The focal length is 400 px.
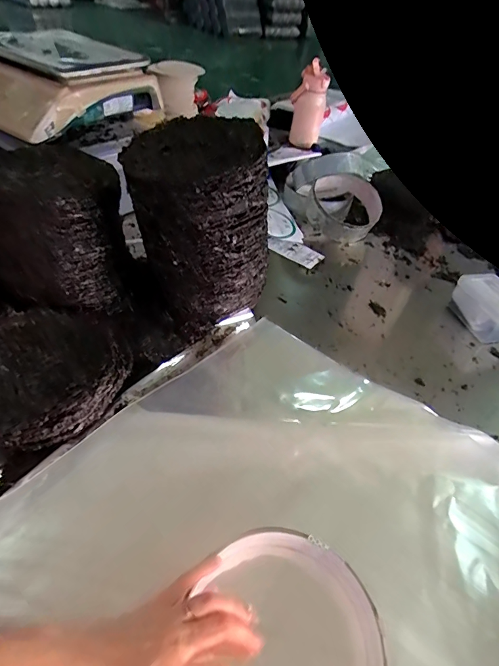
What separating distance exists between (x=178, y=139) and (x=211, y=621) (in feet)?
1.903

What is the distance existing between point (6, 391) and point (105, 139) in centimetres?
57.4

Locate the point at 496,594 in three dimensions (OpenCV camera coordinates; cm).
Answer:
(27.7, 29.3, 44.5)

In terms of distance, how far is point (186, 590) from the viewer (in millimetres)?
360

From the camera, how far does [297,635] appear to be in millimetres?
406

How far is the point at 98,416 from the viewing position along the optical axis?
0.511m

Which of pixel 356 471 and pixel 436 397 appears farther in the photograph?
pixel 436 397

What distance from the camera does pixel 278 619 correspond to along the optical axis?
16.40 inches

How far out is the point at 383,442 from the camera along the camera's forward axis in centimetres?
54.1

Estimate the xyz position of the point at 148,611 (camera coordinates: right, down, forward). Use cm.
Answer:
(-8.6, 23.5, 33.6)

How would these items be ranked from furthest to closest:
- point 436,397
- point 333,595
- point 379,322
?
point 379,322, point 436,397, point 333,595

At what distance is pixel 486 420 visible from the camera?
63.5 cm

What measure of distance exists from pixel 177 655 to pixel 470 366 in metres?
0.635

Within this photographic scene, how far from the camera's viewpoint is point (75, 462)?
18.66 inches

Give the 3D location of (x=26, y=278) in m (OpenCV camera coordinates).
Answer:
(-0.338, -0.082, 0.603)

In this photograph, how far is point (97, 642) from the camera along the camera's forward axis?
0.311m

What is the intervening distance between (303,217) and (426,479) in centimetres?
70.8

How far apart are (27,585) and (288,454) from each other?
31.2 centimetres

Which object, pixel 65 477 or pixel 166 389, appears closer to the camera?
pixel 65 477

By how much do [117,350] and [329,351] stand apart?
1.137ft

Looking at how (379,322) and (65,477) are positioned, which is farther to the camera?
(379,322)

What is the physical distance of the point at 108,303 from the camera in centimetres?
67.2

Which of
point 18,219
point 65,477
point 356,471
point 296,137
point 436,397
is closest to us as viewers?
point 65,477
